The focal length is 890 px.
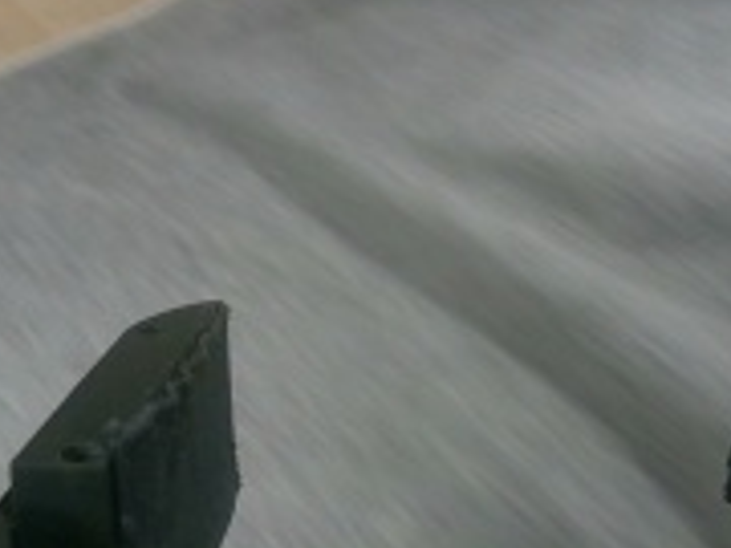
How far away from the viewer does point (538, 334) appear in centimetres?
16.9

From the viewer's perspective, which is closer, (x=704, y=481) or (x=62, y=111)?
(x=704, y=481)

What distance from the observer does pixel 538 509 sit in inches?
5.85

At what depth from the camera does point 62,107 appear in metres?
0.222

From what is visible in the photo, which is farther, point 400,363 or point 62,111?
point 62,111

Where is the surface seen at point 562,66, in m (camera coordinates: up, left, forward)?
(0.049, -0.047, 0.211)

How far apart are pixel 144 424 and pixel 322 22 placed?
0.176 m

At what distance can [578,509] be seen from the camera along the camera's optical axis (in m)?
0.148

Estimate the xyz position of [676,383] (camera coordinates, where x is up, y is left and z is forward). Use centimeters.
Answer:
(-2.0, -5.7, 15.9)

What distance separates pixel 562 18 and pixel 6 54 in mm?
145

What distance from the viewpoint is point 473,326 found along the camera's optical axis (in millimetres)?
172

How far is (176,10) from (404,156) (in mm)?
84

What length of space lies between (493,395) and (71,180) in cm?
11.1

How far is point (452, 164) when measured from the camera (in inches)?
7.73

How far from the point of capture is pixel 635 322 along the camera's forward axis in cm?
16.8

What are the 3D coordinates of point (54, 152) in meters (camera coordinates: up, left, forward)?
(0.029, 0.073, 0.213)

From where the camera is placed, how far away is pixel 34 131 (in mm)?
218

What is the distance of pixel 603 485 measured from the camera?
0.150 meters

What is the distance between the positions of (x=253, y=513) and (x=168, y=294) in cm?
5.2

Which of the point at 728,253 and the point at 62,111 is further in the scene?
the point at 62,111

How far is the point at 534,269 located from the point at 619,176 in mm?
31
